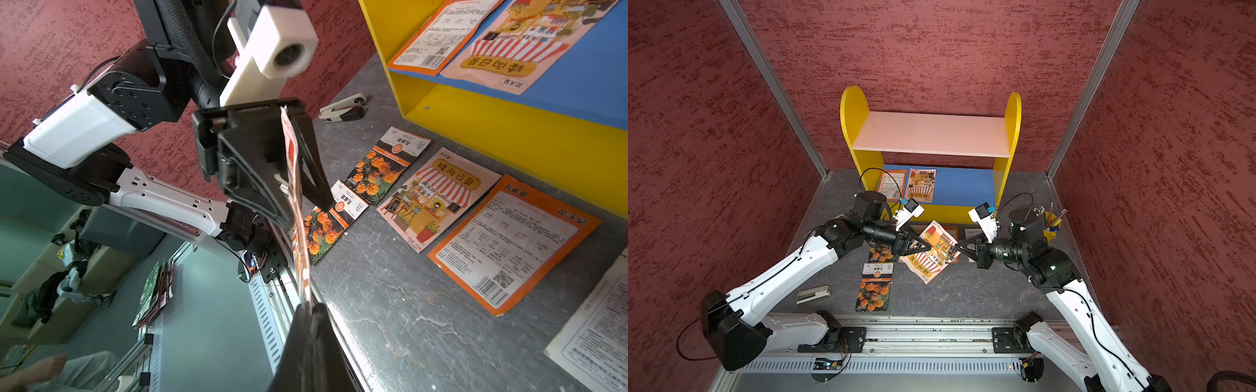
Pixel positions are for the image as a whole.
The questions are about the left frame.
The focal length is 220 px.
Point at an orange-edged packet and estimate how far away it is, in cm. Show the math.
Pixel: (512, 244)
Edge pixels: (465, 290), (553, 198)
Size in pixels = sqrt((553 - 465)**2 + (290 - 198)**2) = 127 px
True size ~ 16.9 cm
Distance = focal length * true size / size in pixels = 220 * 16.9 / 127 = 29.3 cm
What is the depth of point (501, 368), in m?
0.26
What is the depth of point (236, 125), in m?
0.17
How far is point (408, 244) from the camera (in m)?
0.39
